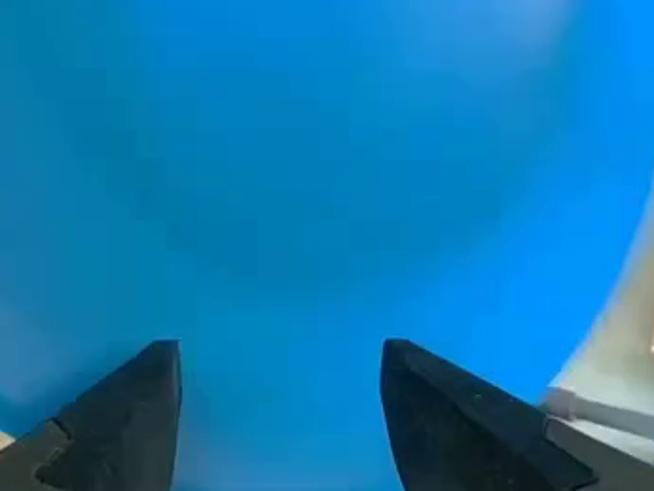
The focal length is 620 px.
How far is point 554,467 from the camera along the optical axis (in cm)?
6.7

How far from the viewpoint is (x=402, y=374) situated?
0.097 metres

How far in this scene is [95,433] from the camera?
0.065 metres

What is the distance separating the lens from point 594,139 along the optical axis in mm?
196

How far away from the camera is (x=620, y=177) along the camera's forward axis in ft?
0.643

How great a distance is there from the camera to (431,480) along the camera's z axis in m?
0.088

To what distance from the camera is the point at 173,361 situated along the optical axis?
0.303ft

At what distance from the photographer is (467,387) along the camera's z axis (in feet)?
0.289

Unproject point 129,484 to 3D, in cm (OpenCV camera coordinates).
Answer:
(-2.3, 2.8, 6.7)

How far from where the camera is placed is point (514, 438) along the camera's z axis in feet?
0.239

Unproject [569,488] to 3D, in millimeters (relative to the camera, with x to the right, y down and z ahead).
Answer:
(23, 24, 63)
